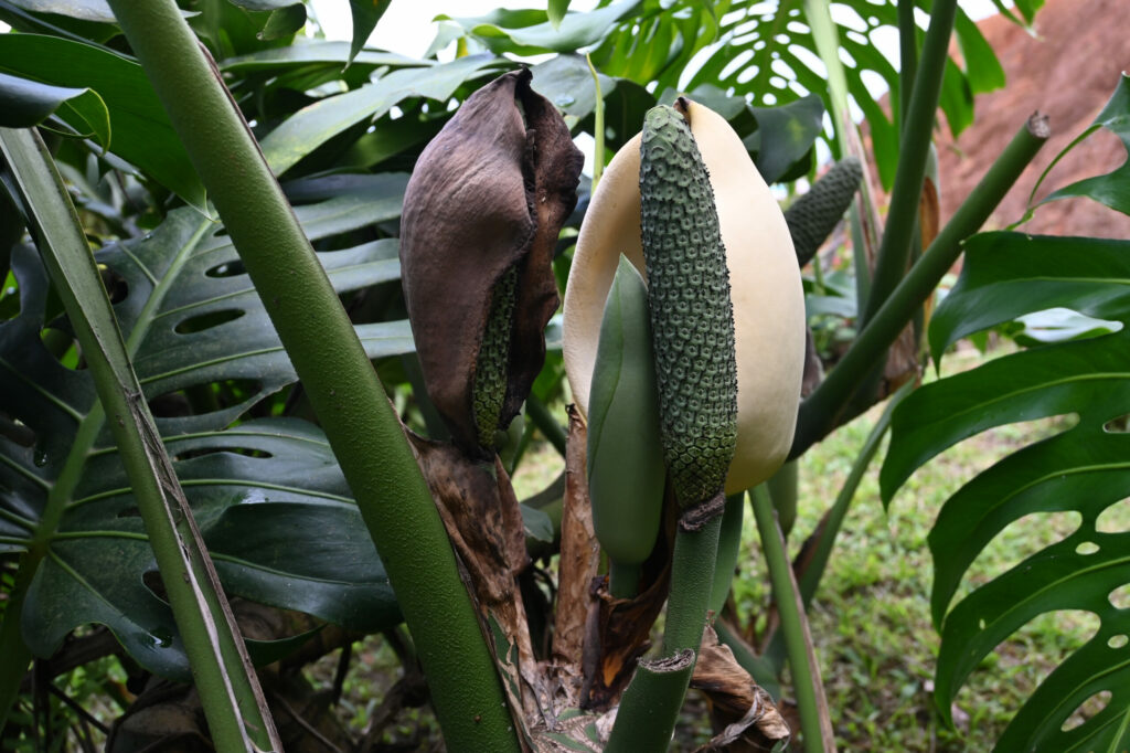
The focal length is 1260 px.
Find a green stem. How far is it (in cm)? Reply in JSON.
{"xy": [915, 288], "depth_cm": 107.0}
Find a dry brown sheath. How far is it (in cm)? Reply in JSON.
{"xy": [481, 239], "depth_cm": 70.6}
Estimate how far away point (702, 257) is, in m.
0.667
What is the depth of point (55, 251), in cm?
78.8
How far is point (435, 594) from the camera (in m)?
0.730
